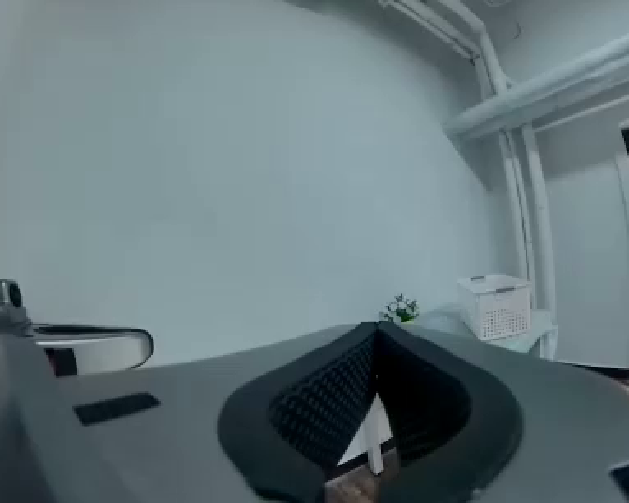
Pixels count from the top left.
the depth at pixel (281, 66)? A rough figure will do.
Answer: Close to 108 cm.
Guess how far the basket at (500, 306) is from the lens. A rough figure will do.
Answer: 83 cm.
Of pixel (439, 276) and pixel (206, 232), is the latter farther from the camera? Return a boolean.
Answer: false
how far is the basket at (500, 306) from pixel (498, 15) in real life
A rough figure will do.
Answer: 237 cm or so.
